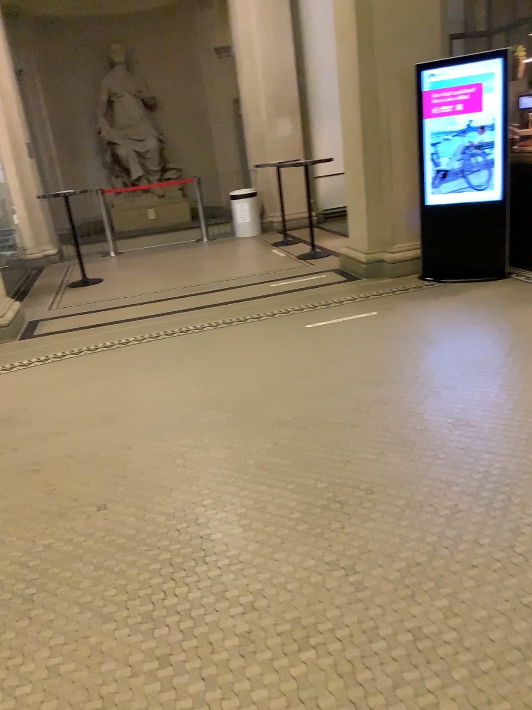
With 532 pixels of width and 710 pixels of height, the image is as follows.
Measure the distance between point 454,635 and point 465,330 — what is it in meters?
2.69

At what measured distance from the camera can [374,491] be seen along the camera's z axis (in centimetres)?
234

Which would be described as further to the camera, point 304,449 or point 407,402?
point 407,402

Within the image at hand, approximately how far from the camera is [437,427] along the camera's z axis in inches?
109

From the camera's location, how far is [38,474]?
9.24ft

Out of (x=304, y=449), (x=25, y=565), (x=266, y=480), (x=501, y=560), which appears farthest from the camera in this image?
(x=304, y=449)

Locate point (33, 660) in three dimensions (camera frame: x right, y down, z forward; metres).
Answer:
(-0.68, 0.92, 1.73)

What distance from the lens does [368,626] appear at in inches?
66.7

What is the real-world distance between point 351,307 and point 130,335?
1.86 meters

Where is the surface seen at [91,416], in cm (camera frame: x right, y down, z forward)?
(-100, 40, 339)

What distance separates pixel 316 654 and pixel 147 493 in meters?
1.13

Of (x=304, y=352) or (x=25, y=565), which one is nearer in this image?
(x=25, y=565)

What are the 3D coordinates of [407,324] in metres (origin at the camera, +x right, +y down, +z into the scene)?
(1.04, -0.17, 4.28)

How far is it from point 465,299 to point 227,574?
3.45 metres

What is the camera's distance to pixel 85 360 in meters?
4.40

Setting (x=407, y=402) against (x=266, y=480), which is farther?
(x=407, y=402)

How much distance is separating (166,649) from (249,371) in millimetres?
2189

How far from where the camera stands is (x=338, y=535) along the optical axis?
2104 mm

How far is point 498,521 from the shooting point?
2.06 metres

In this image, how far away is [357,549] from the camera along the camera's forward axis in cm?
202

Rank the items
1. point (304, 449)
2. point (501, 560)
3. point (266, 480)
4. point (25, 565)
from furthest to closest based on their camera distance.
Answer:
point (304, 449), point (266, 480), point (25, 565), point (501, 560)

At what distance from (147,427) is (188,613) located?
1.45m

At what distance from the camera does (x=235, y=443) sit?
2863 mm
